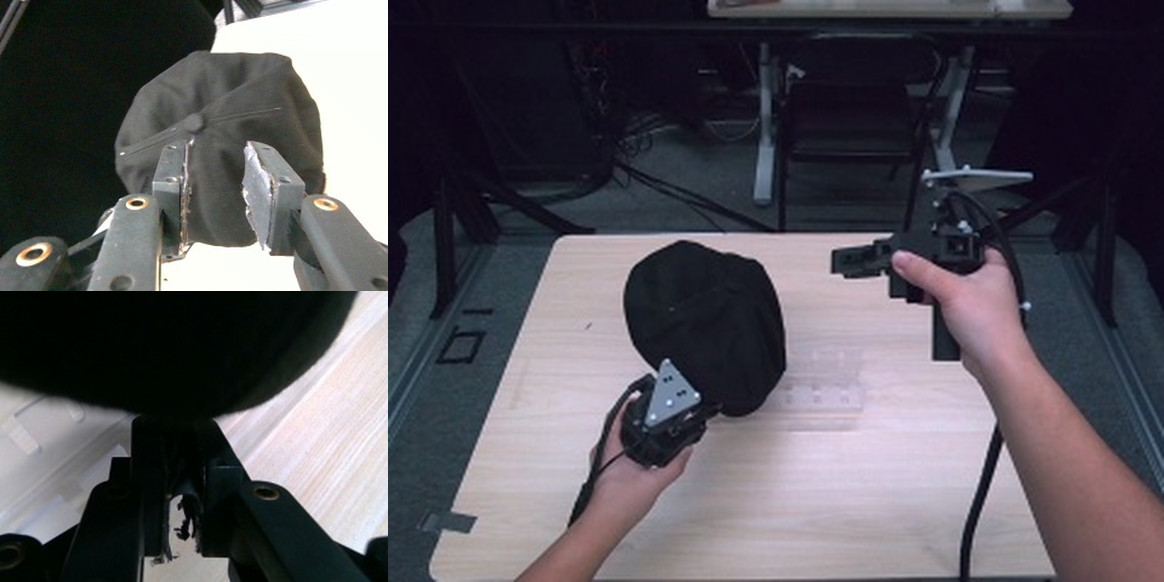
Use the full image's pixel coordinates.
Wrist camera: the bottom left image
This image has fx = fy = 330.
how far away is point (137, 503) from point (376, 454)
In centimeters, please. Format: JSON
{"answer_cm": 22.1}
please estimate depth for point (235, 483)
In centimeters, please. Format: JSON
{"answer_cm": 8.2}
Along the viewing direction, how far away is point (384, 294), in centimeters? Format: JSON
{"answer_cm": 35.3}
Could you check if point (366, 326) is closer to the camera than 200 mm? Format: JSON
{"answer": false}
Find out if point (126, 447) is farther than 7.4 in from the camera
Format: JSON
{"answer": true}
